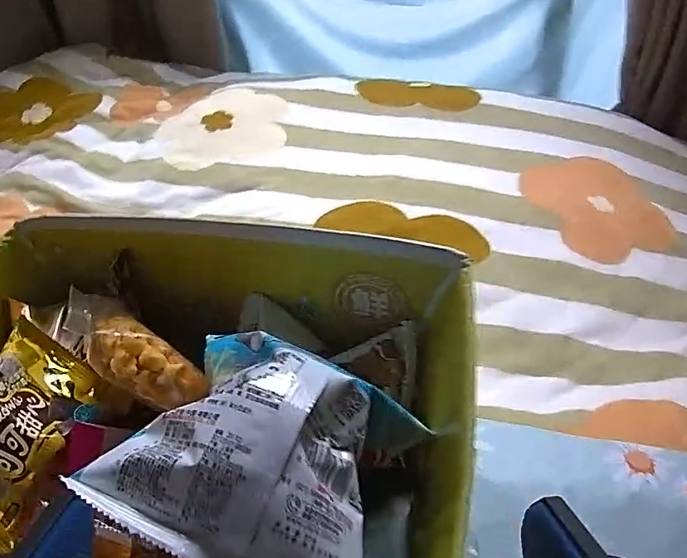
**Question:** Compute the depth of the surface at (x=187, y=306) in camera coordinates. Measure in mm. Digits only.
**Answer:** 330

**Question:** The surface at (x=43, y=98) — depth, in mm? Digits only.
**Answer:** 1100

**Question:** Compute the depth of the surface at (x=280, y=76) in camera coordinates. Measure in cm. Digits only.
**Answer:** 124.5

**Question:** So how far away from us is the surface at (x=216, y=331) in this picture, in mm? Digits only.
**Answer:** 334

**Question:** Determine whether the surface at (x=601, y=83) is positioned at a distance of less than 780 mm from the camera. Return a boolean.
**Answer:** false

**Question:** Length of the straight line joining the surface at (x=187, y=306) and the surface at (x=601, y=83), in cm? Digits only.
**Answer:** 148.9

